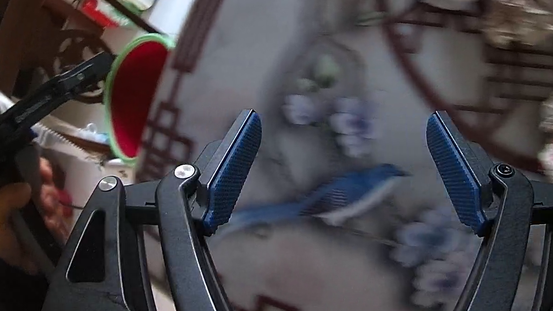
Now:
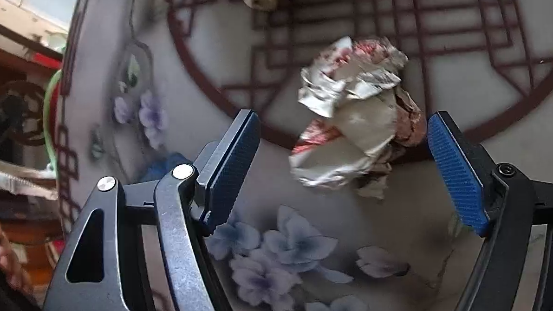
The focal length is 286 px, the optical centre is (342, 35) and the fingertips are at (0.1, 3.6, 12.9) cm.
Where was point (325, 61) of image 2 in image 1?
out of view
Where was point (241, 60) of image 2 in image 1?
[472, 85]
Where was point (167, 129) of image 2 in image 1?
[378, 139]
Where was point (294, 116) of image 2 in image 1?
[519, 138]
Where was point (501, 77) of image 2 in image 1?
out of view
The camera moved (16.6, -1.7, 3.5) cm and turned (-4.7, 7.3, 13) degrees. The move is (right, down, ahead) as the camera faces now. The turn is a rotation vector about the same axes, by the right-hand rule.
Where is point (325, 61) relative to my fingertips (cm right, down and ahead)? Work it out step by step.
Same point in image 1: out of view, so can't triangulate
Estimated depth ≈ 15.0 cm
Right of the camera = (x − centre x) × depth / focal length = (325 − 342) × 15.0 / 286 = -0.9 cm
Down from the camera = (y − centre y) × depth / focal length = (61 − 35) × 15.0 / 286 = 1.4 cm
Offset = (right, down, depth) − fingertips = (-0.9, 1.4, 15.0) − (0.1, 3.6, 12.9) = (-1.0, -2.2, 2.1) cm
Between the fingers? no
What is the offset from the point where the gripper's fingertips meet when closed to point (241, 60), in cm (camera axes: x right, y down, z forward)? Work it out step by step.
Same point in image 1: (472, 85)
Lens distortion: too large to triangulate
Estimated depth ≈ 20.7 cm
Right of the camera ≈ -7.7 cm
Down from the camera ≈ 1.9 cm
Offset = (right, down, depth) − fingertips = (-7.7, 1.9, 20.7) − (0.1, 3.6, 12.9) = (-7.8, -1.7, 7.8) cm
Between the fingers? no
